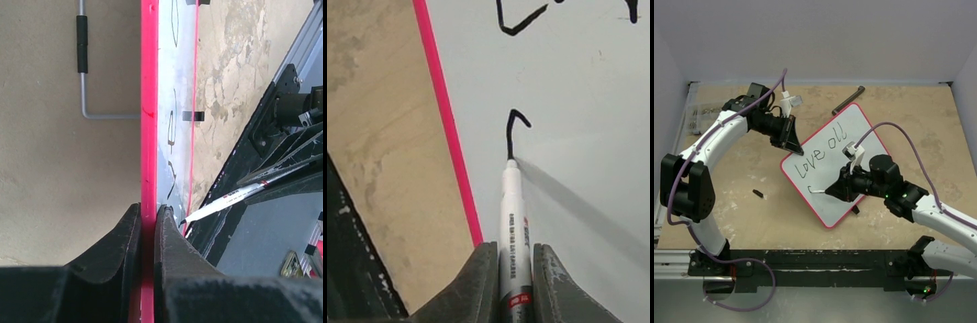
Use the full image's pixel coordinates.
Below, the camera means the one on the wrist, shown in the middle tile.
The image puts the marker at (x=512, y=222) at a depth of 6 inches.
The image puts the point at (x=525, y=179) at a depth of 8 inches.
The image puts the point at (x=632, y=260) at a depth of 8 inches.
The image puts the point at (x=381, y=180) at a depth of 15 inches.
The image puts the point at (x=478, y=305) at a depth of 4 inches.
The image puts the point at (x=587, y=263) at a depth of 8 inches.
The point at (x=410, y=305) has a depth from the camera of 14 inches.
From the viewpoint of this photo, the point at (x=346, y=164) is 16 inches away.
